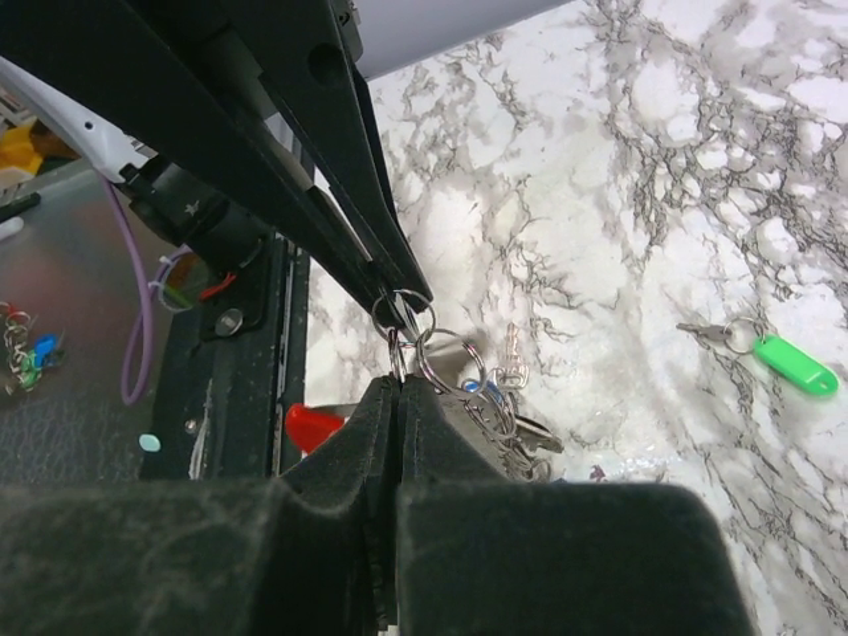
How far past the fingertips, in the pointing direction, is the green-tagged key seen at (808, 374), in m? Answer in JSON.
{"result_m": 0.087}
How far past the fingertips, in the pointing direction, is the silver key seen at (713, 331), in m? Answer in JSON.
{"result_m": 0.129}
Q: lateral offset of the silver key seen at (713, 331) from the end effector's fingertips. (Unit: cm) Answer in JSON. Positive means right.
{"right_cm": 19.2}
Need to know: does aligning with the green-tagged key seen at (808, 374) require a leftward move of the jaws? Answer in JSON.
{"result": false}
